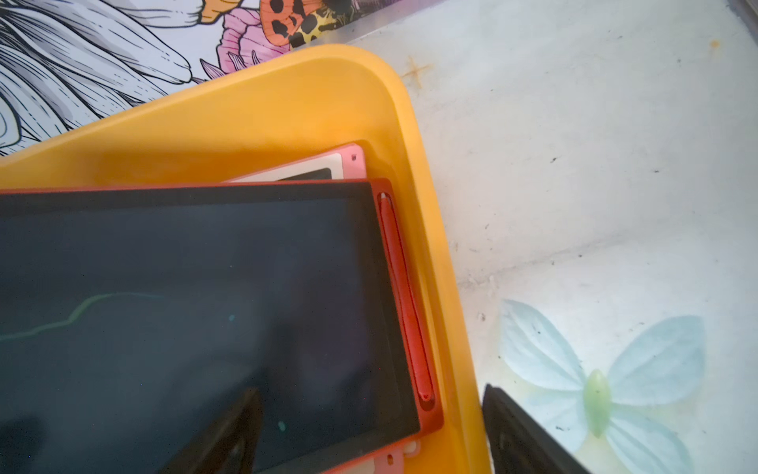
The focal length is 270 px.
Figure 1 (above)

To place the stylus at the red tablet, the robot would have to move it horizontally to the left in the image.
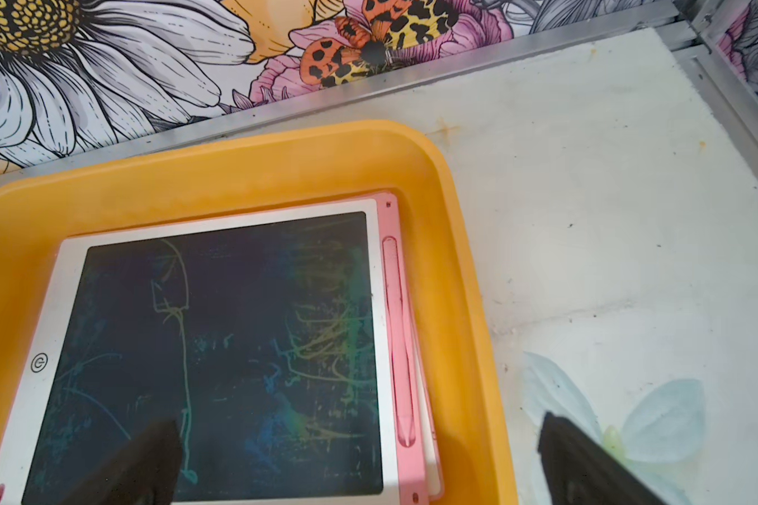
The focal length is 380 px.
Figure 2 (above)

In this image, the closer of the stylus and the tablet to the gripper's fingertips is the stylus.
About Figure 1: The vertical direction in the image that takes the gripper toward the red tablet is up.
